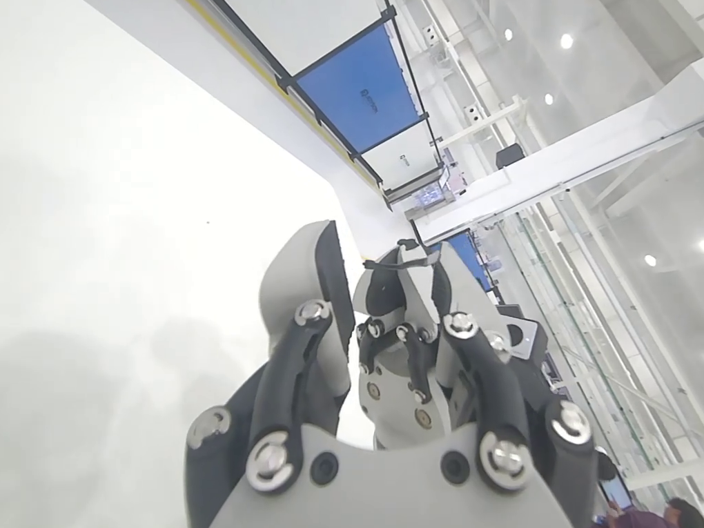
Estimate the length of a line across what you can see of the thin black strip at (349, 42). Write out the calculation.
True size ~ 101.9 cm
Opposite edges: (297, 80), (395, 10)
Size in the image = sqrt((395 - 297)**2 + (80 - 10)**2) = 120 px
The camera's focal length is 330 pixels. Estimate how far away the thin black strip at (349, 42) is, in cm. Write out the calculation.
Distance = focal length * true size / size in the image = 330 * 101.9 / 120 = 280.2 cm
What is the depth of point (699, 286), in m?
4.939
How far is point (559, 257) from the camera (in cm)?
655.6
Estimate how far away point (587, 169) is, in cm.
529.8
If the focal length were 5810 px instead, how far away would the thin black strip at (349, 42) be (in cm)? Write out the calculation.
Distance = focal length * true size / size in the image = 5810 * 101.9 / 120 = 4933.7 cm
